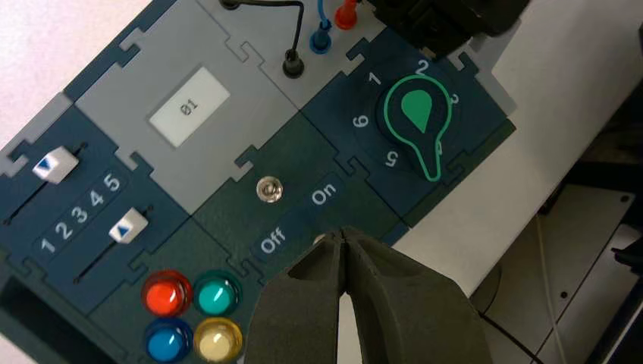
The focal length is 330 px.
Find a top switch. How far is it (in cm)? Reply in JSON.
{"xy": [269, 190], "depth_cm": 21.7}
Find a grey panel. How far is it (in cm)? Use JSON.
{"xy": [136, 91], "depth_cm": 20.5}
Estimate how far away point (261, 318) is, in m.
0.071
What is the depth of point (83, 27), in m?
0.274
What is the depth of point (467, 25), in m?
0.093
